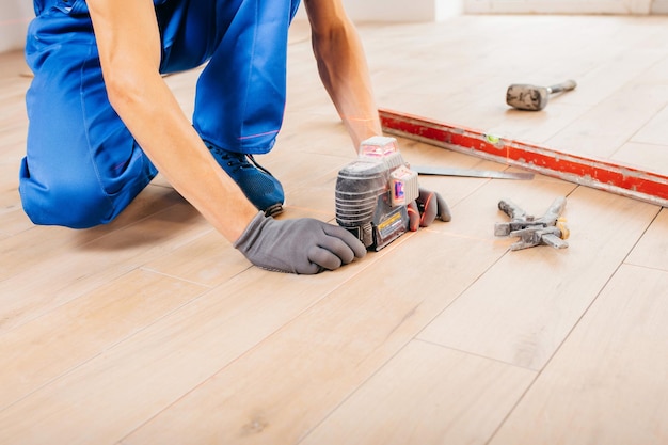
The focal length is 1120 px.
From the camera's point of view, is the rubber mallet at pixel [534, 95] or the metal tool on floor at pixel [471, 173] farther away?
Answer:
rubber mallet
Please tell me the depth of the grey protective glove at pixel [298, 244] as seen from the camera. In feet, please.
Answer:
5.6
